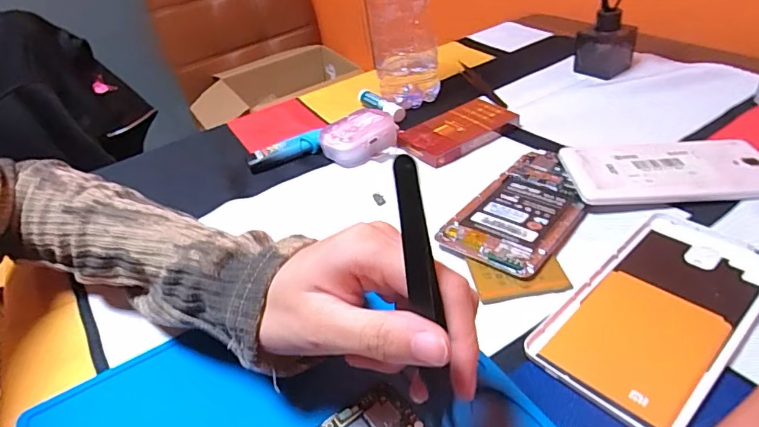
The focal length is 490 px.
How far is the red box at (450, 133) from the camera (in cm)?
44.4
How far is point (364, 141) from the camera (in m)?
0.430
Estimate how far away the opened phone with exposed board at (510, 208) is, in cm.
34.5
